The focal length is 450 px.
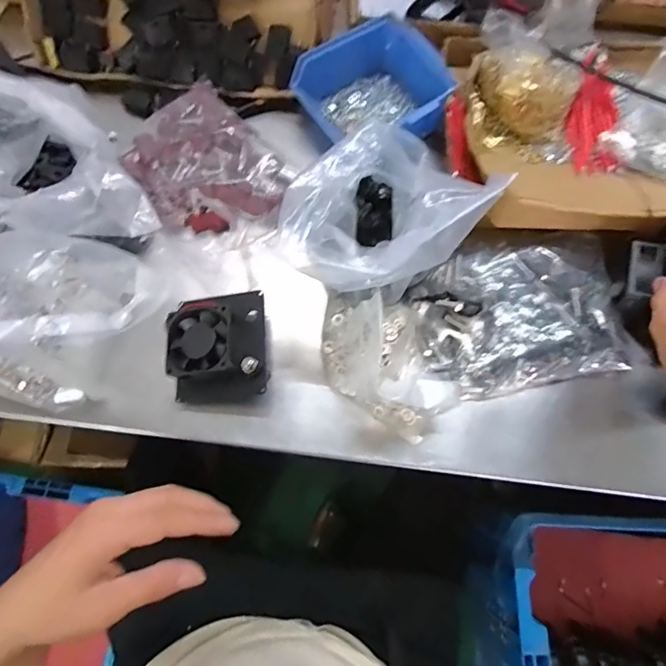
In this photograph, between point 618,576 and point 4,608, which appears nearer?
point 4,608

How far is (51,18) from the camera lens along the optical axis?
503mm

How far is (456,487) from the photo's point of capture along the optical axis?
64.0cm

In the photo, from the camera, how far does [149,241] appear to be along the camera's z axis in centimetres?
46.2

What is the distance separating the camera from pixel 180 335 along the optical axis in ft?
1.337

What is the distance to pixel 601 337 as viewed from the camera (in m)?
0.418

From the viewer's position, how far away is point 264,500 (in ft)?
3.696

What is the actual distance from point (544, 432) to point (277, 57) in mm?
489

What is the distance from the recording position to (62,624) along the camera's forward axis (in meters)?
0.272

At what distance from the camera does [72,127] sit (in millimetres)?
328

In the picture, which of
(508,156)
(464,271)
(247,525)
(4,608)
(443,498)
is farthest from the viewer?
(247,525)

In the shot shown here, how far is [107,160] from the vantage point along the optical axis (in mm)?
343

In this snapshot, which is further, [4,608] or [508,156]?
[508,156]

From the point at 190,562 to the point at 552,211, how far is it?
0.413 m

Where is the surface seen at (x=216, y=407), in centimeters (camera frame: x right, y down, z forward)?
(-10.9, 7.0, 41.9)

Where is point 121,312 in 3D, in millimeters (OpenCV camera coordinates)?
(-179, -18, 378)

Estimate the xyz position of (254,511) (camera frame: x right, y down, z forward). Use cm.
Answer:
(-19.5, 44.3, 111.3)

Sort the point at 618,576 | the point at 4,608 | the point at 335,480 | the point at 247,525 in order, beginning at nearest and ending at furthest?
the point at 4,608
the point at 618,576
the point at 247,525
the point at 335,480

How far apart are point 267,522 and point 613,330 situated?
96.6cm

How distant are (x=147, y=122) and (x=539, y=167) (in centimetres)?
41.8

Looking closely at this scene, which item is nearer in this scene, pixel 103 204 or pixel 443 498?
pixel 103 204

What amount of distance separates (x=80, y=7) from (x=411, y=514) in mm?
746

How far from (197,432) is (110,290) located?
0.485 feet
